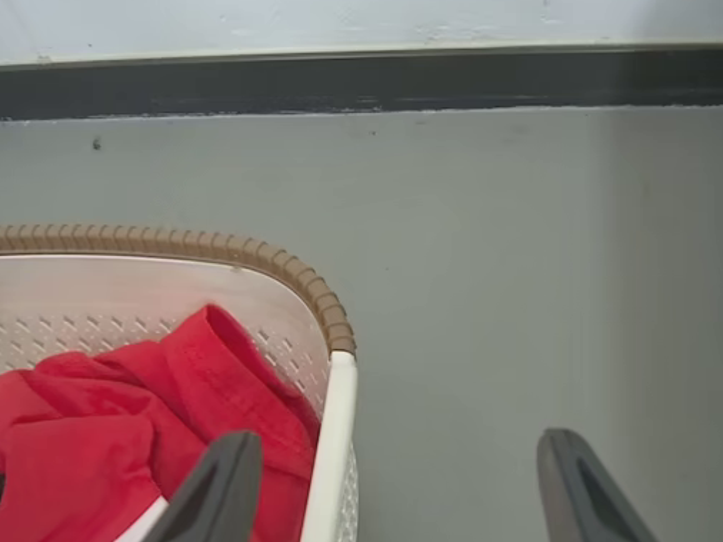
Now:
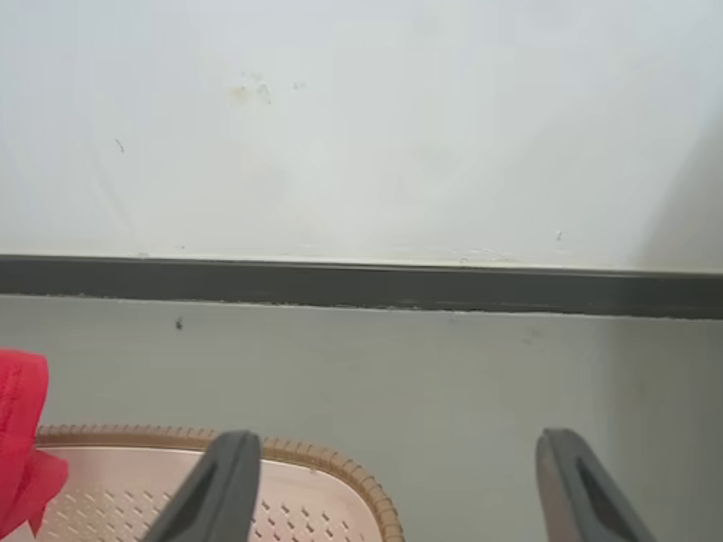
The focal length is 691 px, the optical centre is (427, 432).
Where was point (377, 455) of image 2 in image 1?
[335, 281]
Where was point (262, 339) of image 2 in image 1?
[194, 156]
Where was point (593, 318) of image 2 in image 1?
[588, 111]
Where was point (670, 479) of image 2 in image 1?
[682, 291]
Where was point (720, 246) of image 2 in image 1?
out of view
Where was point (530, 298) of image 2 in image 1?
[512, 88]
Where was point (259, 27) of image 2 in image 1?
out of view
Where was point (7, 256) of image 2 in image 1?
out of view
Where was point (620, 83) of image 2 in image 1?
out of view
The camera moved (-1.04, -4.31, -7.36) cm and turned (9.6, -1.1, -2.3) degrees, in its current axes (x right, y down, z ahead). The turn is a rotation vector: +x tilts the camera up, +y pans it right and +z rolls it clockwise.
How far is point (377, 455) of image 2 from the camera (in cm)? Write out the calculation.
Match in image 1: (335, 281)
Lens distortion: small
With the camera's turn undone = (335, 281) rotated by (-9.6, 1.1, 2.3) degrees = (354, 396)
Disparity in y = 396 - 455 = -59 px
Pixels from centre = 396 - 432 = -36 px
Depth = (focal length · move down - pixels from centre · move ahead) / disparity = (691 · (-4.31) - (-36) · (-7.36)) / (-59) = (-2978.21 - 264.96) / (-59) = -3243.17 / (-59) = 55.0 cm
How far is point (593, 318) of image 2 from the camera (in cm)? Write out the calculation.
Match in image 1: (588, 111)
Lens distortion: small
With the camera's turn undone = (588, 111) rotated by (-9.6, 1.1, 2.3) degrees = (602, 248)
Disparity in y = 248 - 318 = -70 px
Pixels from centre = 248 - 432 = -184 px
Depth = (focal length · move down - pixels from centre · move ahead) / disparity = (691 · (-4.31) - (-184) · (-7.36)) / (-70) = (-2978.21 - 1354.24) / (-70) = -4332.45 / (-70) = 61.9 cm
